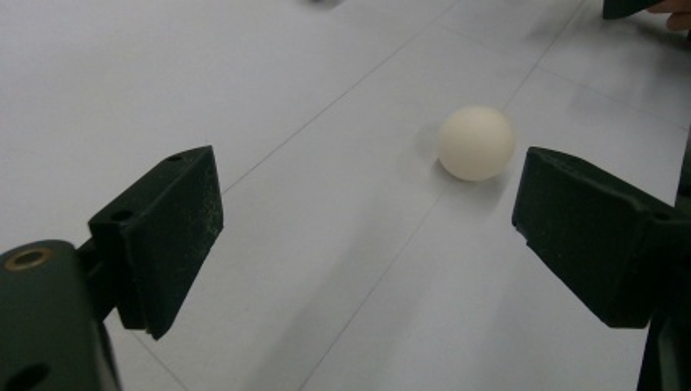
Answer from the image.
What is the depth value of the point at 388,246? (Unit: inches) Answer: 6.8 inches
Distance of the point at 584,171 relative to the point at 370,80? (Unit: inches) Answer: 7.4 inches
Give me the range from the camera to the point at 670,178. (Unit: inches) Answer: 8.4 inches
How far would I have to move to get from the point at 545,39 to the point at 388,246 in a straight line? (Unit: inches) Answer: 9.9 inches
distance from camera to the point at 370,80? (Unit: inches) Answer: 9.8 inches
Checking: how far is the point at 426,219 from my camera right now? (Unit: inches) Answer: 7.2 inches
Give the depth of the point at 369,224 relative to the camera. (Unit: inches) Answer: 7.1 inches
